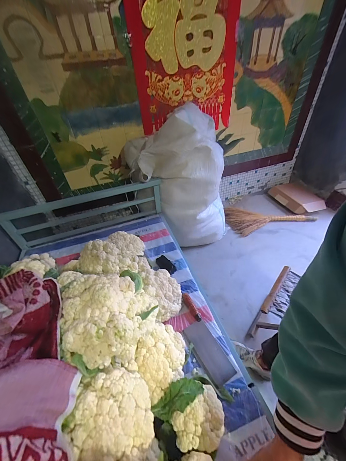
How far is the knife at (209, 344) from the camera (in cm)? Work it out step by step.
Edges: (182, 296), (233, 377)
Physical size parallel to the image plane ≈ 32.7 cm
Size in pixels = √((233 - 182)² + (377 - 296)²) = 96 px
Focal length ≈ 190 px
Depth = focal length · physical size / size in pixels = 190 · 32.7 / 96 = 64.7 cm
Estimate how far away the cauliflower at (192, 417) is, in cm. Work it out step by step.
Edges: (185, 377), (185, 453)
Physical size parallel to the image plane ≈ 19.9 cm
Size in pixels = 453 - 377 = 76 px
Depth = focal length · physical size / size in pixels = 190 · 19.9 / 76 = 49.7 cm
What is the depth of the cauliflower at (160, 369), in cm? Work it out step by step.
Edges: (155, 322), (155, 403)
Physical size parallel to the image plane ≈ 23.4 cm
Size in pixels = 403 - 322 = 81 px
Depth = focal length · physical size / size in pixels = 190 · 23.4 / 81 = 54.9 cm
